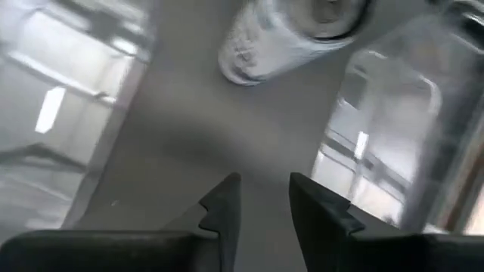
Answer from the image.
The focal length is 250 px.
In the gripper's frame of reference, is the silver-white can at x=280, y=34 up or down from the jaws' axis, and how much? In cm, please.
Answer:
6.1 cm up
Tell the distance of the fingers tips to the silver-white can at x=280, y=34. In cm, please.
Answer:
7.4 cm
